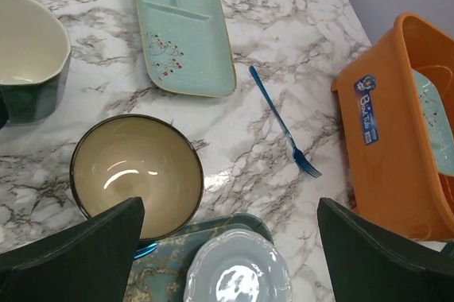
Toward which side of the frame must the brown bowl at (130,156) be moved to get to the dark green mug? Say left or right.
left

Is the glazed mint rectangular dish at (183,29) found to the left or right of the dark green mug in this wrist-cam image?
right

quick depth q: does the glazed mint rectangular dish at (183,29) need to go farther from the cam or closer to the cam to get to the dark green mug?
closer

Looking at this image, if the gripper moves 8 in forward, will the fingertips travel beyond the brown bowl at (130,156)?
yes

